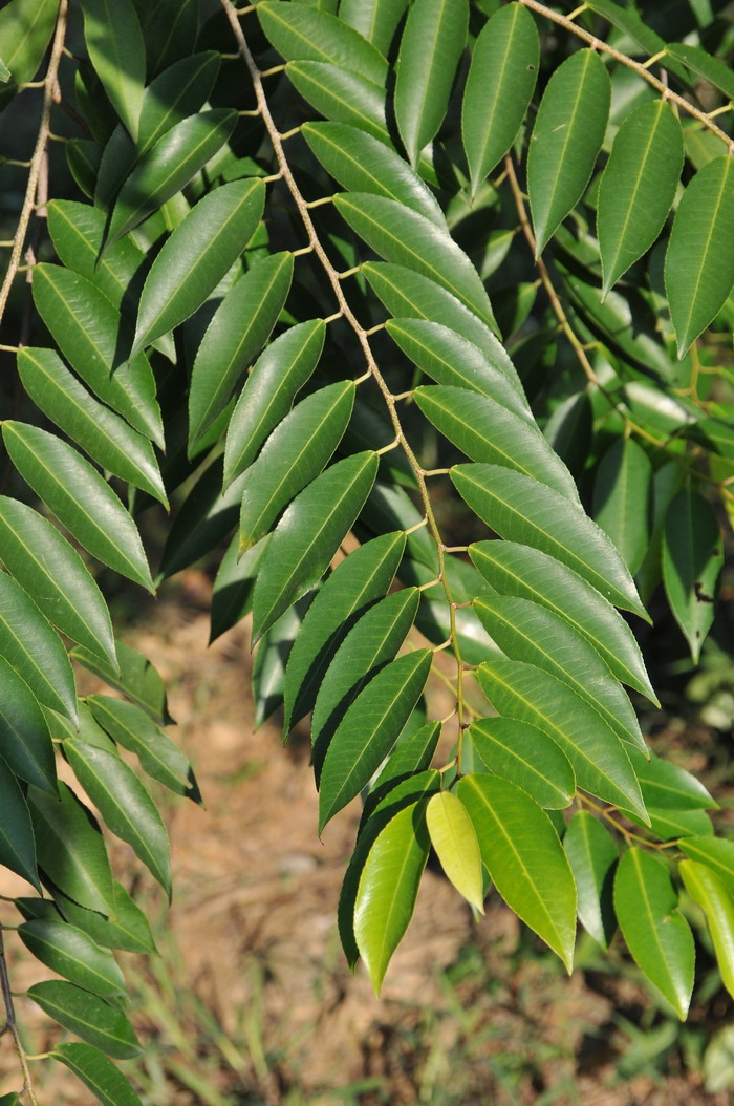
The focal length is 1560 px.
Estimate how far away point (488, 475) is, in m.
0.541
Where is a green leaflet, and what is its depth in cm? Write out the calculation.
Position in the image: (337, 619)
Endpoints: (283, 730), (398, 531)
Span in pixels = sqrt((398 - 283)^2 + (730 - 531)^2) = 230 px
Actual span: about 8.0 cm
Depth = focal length * actual span / span in pixels = 1560 * 8.0 / 230 = 54.3 cm
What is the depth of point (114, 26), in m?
0.598
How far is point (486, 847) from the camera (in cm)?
49.1
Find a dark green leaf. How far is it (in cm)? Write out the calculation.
Position in the image: (567, 141)
Endpoints: (536, 256), (589, 49)
Span in pixels = sqrt((589 - 536)^2 + (256 - 49)^2) = 214 px
Actual span: about 8.0 cm
Depth = focal length * actual span / span in pixels = 1560 * 8.0 / 214 = 58.3 cm
